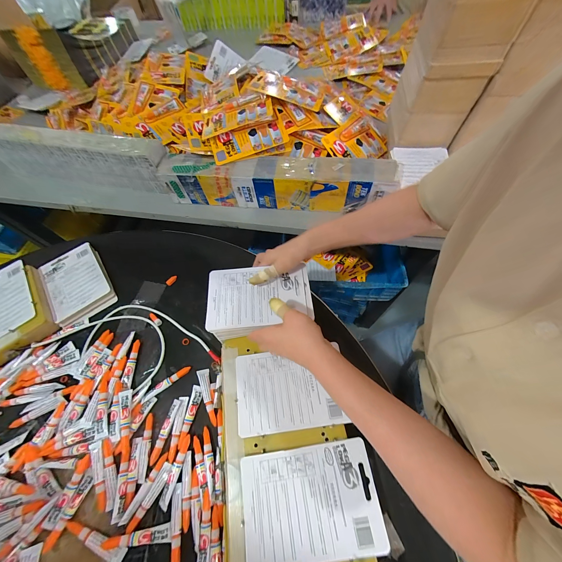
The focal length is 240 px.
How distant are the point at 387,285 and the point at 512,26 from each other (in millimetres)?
498

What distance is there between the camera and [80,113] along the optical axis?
784 mm

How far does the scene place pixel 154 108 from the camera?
2.135 feet

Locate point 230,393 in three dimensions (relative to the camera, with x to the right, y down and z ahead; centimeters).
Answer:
(-7.7, 17.0, 36.4)

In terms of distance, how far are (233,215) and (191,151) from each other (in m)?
0.166

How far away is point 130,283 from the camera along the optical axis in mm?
523

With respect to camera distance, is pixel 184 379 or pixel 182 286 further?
pixel 182 286

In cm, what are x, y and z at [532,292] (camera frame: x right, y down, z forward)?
(16.0, 0.7, 15.4)

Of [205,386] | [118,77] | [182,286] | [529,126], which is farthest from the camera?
[118,77]

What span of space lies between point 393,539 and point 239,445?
224 millimetres

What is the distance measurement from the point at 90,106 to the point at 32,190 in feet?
1.066

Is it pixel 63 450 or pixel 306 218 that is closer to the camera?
pixel 63 450

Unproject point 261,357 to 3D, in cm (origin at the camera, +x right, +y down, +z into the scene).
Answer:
(-3.0, 12.0, 38.1)

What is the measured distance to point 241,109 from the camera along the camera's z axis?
1.783ft

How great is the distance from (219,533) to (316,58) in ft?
4.334

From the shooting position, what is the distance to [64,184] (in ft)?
2.227

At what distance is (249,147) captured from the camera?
0.510 m

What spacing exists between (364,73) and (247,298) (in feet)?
2.865

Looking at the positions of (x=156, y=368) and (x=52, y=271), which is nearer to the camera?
(x=156, y=368)

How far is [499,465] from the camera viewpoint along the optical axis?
153 mm

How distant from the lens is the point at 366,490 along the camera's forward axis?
0.301 metres

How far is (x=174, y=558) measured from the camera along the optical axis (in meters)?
0.305

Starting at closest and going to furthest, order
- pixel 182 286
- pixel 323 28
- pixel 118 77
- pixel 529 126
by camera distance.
pixel 529 126 < pixel 182 286 < pixel 118 77 < pixel 323 28
